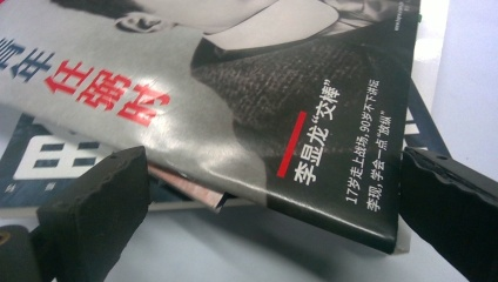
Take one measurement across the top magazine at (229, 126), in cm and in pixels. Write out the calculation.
Physical span ≈ 13.0 cm
Edges: (64, 126), (404, 126)
Span in pixels = 404 - 64 = 340 px
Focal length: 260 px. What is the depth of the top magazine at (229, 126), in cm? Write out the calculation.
Distance = focal length · physical span / span in pixels = 260 · 13.0 / 340 = 9.9 cm
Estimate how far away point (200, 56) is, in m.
0.106
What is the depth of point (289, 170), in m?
0.081
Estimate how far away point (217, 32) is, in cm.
11.7
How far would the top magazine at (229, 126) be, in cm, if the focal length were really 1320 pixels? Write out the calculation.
Distance = focal length · physical span / span in pixels = 1320 · 13.0 / 340 = 50.5 cm
